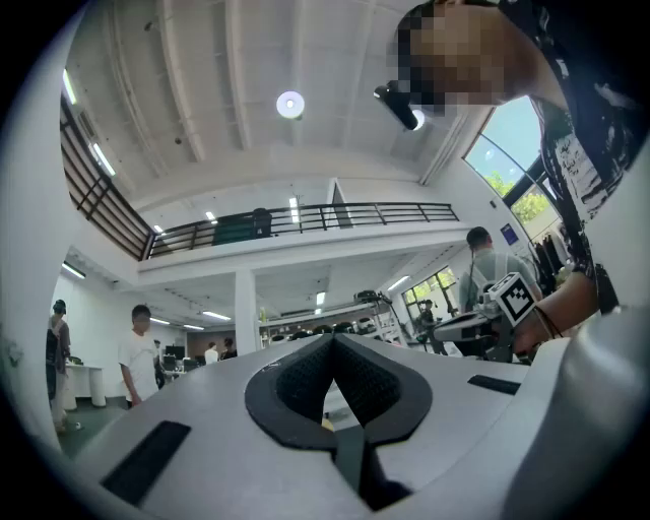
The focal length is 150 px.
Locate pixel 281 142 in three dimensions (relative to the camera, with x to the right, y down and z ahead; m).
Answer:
(-1.487, -3.622, 3.969)

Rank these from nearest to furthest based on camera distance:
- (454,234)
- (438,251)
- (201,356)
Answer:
(454,234) < (438,251) < (201,356)

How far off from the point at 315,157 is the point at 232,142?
8.723 feet

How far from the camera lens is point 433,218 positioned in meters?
3.604

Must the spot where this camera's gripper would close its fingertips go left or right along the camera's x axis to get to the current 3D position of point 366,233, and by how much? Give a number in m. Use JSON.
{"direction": "right", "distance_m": 0.618}

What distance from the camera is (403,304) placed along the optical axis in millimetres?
7478

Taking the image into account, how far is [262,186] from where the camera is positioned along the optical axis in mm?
5080

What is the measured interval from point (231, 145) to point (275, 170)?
2.004 m

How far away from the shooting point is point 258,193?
207.74 inches

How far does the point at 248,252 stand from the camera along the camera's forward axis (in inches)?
88.57

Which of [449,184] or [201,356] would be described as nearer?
[449,184]

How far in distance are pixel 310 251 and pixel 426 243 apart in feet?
7.491

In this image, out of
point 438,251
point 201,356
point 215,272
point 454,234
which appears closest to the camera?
point 215,272

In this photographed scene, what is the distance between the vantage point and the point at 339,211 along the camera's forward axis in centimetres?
317.4

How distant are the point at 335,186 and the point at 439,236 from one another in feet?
9.614

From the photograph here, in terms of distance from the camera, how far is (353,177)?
3.938m

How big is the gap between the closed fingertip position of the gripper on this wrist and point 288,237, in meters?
2.408

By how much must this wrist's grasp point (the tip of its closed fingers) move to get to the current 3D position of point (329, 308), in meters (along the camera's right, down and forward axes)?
(-0.027, 2.011, 6.266)

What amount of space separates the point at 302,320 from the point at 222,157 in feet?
17.103

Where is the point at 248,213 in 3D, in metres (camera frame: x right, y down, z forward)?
(-1.669, -0.943, 2.865)

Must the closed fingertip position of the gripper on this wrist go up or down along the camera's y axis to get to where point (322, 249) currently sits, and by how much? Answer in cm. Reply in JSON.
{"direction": "up", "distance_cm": 22.2}

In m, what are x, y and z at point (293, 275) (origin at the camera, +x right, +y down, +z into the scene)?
(-0.820, 0.354, 3.348)

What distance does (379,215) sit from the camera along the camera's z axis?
3225 mm

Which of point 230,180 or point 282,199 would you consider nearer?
point 230,180

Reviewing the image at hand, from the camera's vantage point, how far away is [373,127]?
376.6 cm

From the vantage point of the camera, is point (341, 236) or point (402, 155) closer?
point (341, 236)

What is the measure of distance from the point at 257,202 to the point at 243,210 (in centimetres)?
72.9
